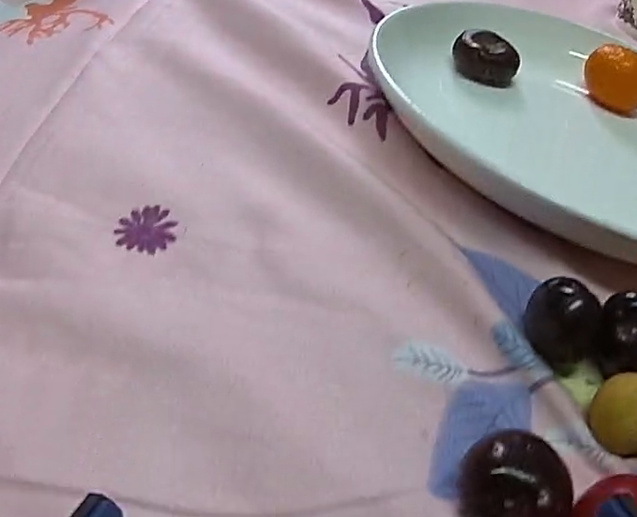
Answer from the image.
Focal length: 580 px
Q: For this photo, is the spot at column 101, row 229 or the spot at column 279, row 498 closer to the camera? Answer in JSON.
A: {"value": "spot at column 279, row 498"}
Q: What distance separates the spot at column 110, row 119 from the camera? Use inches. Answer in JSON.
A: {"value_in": 10.7}
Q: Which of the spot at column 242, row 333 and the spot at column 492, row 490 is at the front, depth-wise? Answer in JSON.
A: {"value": "spot at column 492, row 490"}
